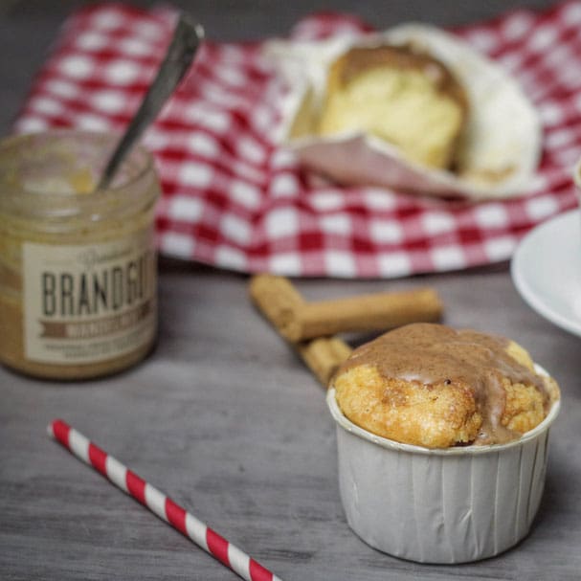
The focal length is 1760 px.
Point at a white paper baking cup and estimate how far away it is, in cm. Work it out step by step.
Location: (439, 492)
Endpoints: (340, 486), (541, 498)
Apparent size = √((541 - 340)² + (498 - 486)²) = 201 px
Physical size ≈ 6.0 cm
Distance = focal length · physical size / apparent size = 1760 · 6.0 / 201 = 52.5 cm
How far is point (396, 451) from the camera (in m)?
0.515
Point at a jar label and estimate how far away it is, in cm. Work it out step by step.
Location: (88, 300)
Endpoints: (24, 328), (156, 269)
Apparent size = √((156 - 24)² + (328 - 269)²) = 145 px
Physical size ≈ 5.0 cm
Distance = focal length · physical size / apparent size = 1760 · 5.0 / 145 = 60.7 cm
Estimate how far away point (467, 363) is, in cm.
53.2
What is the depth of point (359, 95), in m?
0.744
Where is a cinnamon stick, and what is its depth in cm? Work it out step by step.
Location: (349, 311)
Endpoints: (271, 319), (439, 309)
Apparent size = √((439 - 271)² + (319 - 309)²) = 168 px
Physical size ≈ 6.2 cm
Distance = focal length · physical size / apparent size = 1760 · 6.2 / 168 = 65.0 cm
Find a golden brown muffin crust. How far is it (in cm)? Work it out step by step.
Location: (442, 387)
Endpoints: (333, 381), (557, 394)
Apparent size = √((557 - 333)² + (394 - 381)²) = 224 px
Physical size ≈ 6.7 cm
Distance = focal length · physical size / apparent size = 1760 · 6.7 / 224 = 52.6 cm
